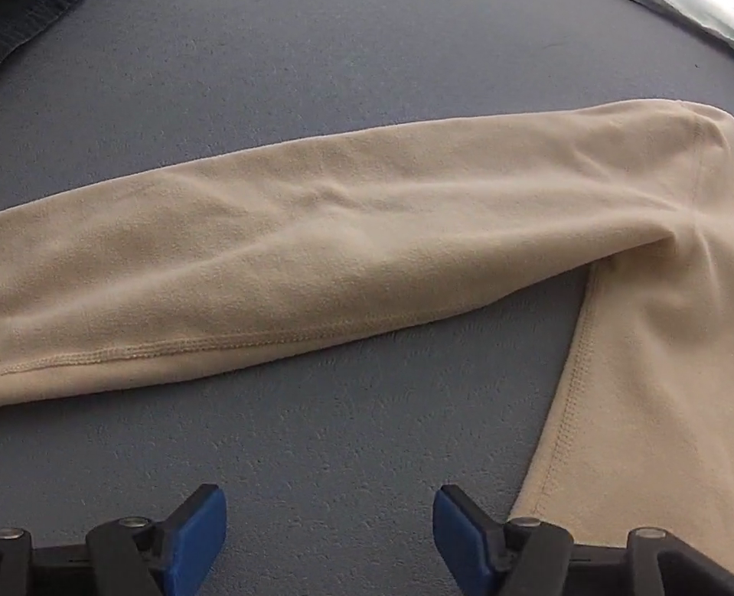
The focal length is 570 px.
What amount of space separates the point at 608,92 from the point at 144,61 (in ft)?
0.799

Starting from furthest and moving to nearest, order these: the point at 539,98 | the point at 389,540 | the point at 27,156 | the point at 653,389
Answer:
the point at 539,98 > the point at 27,156 > the point at 653,389 > the point at 389,540

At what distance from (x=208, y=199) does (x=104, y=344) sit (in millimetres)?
69

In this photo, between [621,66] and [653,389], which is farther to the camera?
[621,66]

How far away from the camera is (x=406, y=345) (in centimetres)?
18.0

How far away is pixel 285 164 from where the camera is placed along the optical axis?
0.720 feet

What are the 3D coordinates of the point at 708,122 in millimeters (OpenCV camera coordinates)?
(184, -99, 259)

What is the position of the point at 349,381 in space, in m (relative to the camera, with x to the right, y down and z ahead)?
(-0.005, 0.025, 0.171)

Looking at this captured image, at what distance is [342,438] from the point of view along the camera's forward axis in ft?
0.526

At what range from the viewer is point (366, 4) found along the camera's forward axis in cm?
30.5

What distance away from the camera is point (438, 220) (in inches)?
8.06

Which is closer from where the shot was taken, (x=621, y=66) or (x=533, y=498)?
(x=533, y=498)

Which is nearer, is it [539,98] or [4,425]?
[4,425]

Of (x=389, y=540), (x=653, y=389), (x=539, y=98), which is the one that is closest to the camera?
(x=389, y=540)

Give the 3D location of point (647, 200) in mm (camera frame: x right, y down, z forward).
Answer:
(122, -45, 226)

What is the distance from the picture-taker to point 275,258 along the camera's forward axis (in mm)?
186

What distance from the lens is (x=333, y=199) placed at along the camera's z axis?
0.211 metres

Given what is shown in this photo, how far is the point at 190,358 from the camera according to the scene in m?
0.166

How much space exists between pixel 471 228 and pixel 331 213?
0.165 feet

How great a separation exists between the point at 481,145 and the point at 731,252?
12.5 centimetres

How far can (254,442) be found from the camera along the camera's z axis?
0.157 metres

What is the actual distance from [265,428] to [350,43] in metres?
0.208

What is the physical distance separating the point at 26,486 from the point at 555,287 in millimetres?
188
